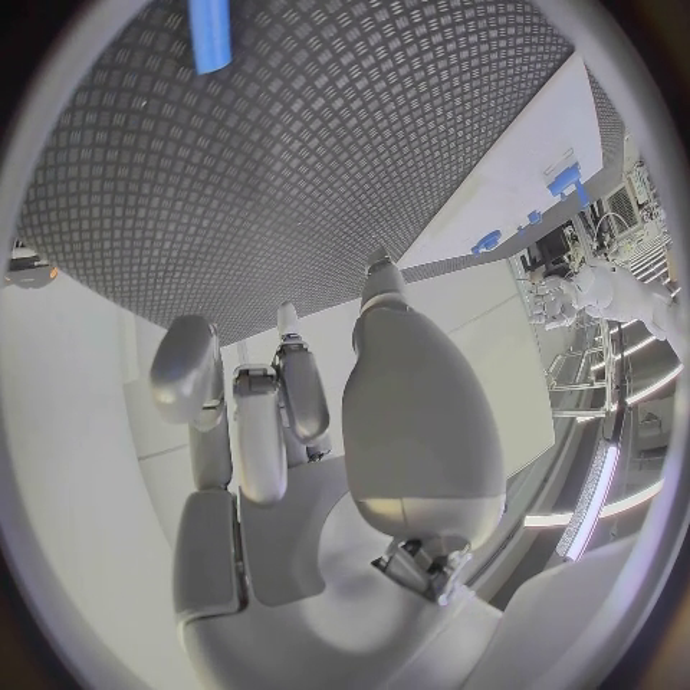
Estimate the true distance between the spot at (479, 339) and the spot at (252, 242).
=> 129 centimeters.
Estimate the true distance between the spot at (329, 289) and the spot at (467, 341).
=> 109 centimeters.
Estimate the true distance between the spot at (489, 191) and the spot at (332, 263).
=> 24 centimeters.
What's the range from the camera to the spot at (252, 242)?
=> 16 centimeters.
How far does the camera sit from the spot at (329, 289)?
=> 34 centimeters.
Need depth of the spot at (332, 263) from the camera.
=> 26 centimeters.
